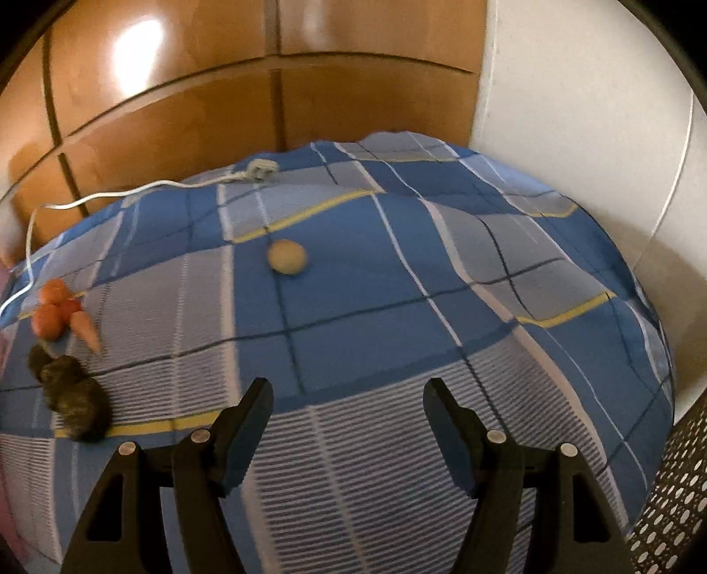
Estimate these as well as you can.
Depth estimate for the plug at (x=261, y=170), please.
11.0 in.
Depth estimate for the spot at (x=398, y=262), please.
8.0 in.
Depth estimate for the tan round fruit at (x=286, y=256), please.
7.2 in.
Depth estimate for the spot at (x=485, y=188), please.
12.1 in.
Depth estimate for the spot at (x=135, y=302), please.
7.0 in.
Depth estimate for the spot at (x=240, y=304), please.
6.9 in.
